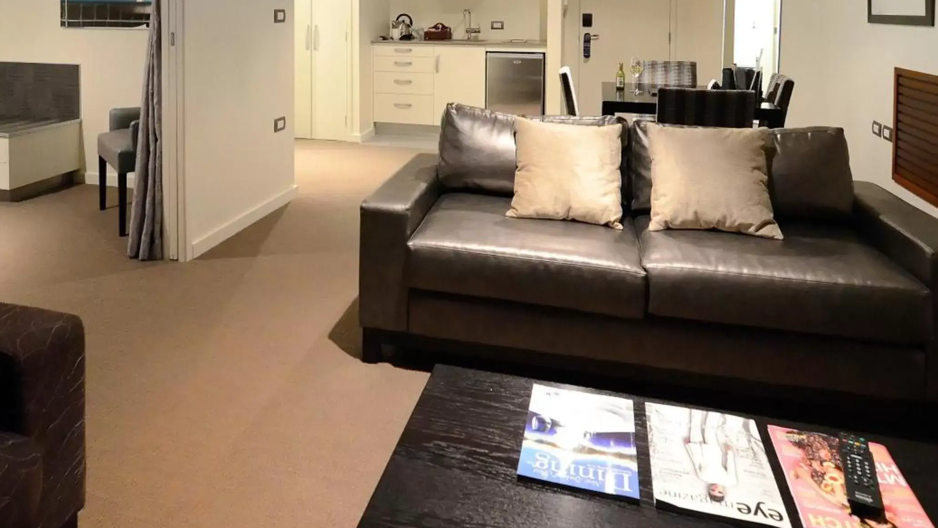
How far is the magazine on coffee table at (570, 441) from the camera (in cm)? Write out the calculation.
Edge pixels: (523, 429), (636, 451)
Real span parallel to the image plane ≈ 23.1 cm
Span in the image = √((636 - 523)² + (451 - 429)²) = 115 px
Focal length ≈ 840 px
Depth = focal length × real span / span in the image = 840 × 23.1 / 115 = 168.7 cm
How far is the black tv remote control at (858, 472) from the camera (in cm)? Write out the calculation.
Edge pixels: (851, 434), (868, 518)
Real span parallel to the image plane ≈ 15.8 cm
Span in the image = √((868 - 851)² + (518 - 434)²) = 86 px
Depth = focal length × real span / span in the image = 840 × 15.8 / 86 = 154.3 cm
